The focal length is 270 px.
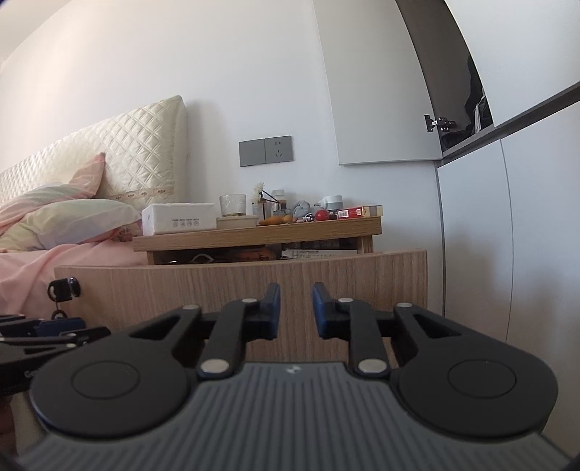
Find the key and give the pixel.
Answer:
(64, 290)

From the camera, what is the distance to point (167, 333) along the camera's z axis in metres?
0.075

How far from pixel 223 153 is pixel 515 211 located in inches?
33.31

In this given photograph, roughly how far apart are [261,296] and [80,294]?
216mm

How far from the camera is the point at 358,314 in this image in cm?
8.6

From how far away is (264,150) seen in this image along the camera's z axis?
843mm

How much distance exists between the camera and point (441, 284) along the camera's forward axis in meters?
0.795

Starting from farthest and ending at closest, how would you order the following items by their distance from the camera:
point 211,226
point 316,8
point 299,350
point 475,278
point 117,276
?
1. point 316,8
2. point 475,278
3. point 211,226
4. point 117,276
5. point 299,350

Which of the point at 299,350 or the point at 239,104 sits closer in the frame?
the point at 299,350

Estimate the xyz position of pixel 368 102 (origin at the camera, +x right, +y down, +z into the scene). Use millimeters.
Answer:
(238, -397, 791)

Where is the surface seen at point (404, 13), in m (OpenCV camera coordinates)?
(0.435, -0.841, 0.761)

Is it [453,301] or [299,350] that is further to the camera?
[453,301]

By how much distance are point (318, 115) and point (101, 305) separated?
31.60 inches

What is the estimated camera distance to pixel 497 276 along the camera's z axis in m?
0.487

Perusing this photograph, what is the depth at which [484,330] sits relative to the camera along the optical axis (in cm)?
52.9

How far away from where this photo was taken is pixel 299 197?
2.747ft

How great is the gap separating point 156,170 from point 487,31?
0.947 meters

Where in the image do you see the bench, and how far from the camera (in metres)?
(254, 235), 0.376 metres

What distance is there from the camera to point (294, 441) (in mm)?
36
